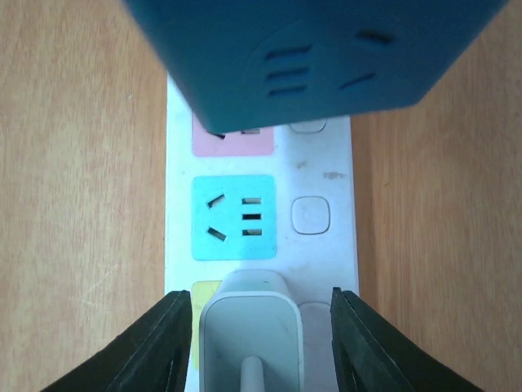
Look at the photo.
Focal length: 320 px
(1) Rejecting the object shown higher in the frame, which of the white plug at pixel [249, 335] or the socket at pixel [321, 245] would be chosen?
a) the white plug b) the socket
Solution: a
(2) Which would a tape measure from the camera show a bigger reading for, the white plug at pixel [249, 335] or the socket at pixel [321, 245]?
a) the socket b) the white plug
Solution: a
